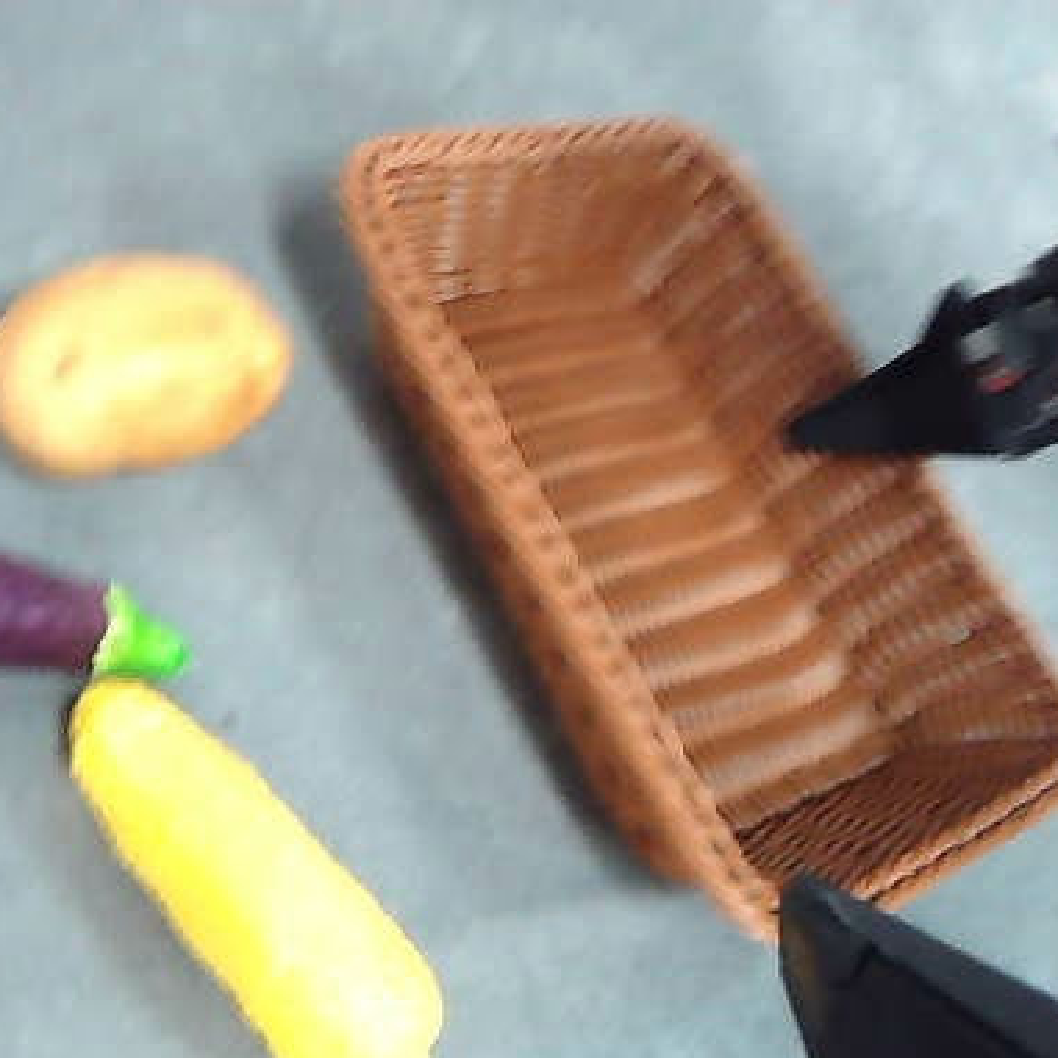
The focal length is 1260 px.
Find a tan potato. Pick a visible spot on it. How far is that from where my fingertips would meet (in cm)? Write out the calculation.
Where the fingertips would meet: pixel (359, 923), depth ~ 13.3 cm
Tan potato: pixel (137, 359), depth ~ 36.3 cm
Forward = object depth - fingertip depth = 36.3 - 13.3 = 23.0 cm
Right of the fingertips ~ -6.4 cm
Down from the fingertips ~ -11.6 cm
Straight-line distance = sqrt(forward**2 + right**2 + down**2) = sqrt(23.0**2 + (-6.4)**2 + (-11.6)**2) = 26.5 cm
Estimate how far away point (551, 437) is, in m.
0.491
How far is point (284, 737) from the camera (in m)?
0.387
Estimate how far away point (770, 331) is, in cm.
50.6
